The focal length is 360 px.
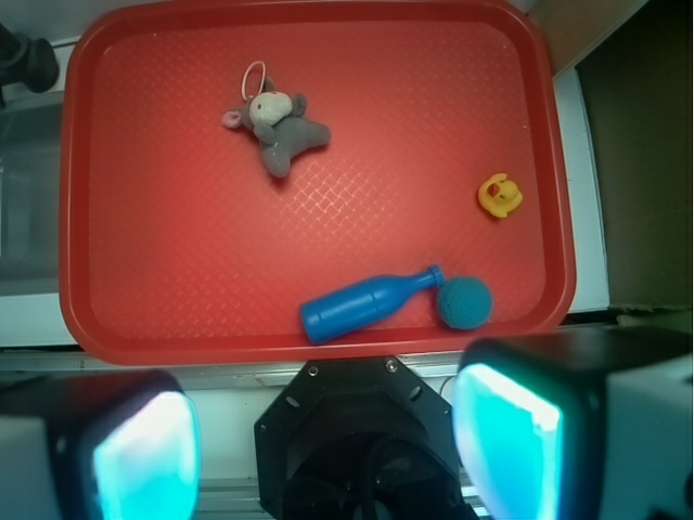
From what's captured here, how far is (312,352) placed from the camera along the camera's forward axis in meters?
0.271

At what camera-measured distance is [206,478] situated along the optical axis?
282 millimetres

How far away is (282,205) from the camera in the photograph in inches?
11.56

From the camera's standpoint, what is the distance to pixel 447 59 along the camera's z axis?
304 millimetres

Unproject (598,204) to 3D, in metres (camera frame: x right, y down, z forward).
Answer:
(0.239, -0.054, 0.304)

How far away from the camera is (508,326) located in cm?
28.6

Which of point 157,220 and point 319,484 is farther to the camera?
point 157,220

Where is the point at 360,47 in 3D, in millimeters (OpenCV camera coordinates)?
(27, -190, 303)

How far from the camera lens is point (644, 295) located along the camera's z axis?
26.5cm

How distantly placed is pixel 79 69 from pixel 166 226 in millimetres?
161

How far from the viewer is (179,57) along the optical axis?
0.301 meters

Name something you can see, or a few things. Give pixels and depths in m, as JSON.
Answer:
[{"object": "teal ball", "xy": [465, 302], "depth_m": 0.261}]

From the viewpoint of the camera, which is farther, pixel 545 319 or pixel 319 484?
pixel 545 319

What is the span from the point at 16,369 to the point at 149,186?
0.198 meters

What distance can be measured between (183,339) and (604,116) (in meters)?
0.402

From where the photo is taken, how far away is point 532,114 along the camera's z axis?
11.79 inches

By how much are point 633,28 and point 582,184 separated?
0.129 meters
